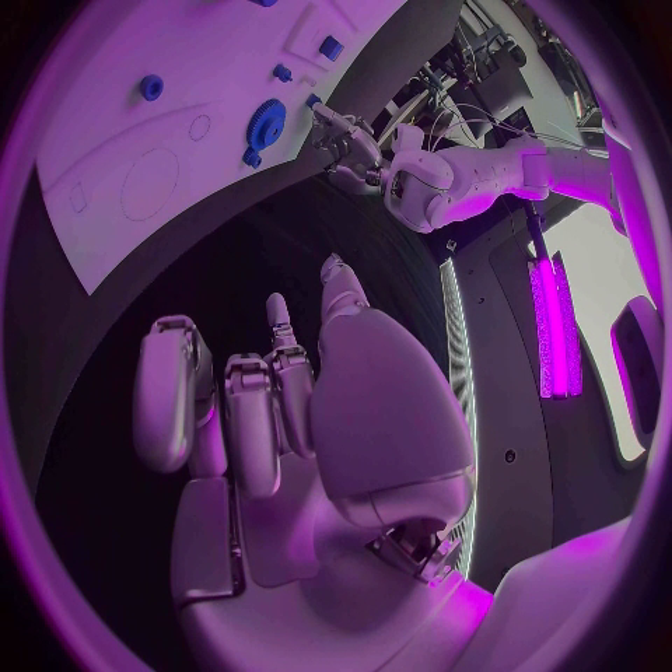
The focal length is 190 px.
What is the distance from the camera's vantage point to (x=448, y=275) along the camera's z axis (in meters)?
2.312

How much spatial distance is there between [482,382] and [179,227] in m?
1.754

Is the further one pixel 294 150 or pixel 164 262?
pixel 294 150

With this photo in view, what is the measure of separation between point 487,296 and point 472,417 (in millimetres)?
1083

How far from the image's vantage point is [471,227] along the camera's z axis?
6.953ft

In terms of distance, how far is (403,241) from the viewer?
1.775m

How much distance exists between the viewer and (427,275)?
1.961 metres

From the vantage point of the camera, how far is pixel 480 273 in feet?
5.780

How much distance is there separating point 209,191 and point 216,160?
0.132 ft

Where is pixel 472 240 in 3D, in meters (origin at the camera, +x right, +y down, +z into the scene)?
(2.088, -1.130, 2.193)

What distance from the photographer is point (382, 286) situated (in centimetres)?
112.8

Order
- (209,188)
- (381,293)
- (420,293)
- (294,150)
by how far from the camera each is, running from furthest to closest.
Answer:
(420,293)
(381,293)
(294,150)
(209,188)

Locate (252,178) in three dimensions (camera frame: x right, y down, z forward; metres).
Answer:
(-0.135, -0.218, 0.268)

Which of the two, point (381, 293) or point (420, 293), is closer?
point (381, 293)

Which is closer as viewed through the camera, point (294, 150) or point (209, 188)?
point (209, 188)

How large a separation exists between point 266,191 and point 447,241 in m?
2.923

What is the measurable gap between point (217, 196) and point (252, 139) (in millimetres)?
93

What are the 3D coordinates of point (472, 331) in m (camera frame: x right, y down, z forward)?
(1.356, -0.035, 1.513)

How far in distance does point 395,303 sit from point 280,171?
98.1cm

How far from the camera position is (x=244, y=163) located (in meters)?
0.210

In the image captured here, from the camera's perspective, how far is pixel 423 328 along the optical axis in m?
1.348

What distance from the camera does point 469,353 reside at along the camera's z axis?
141.8 centimetres

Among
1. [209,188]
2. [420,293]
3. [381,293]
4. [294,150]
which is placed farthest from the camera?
[420,293]
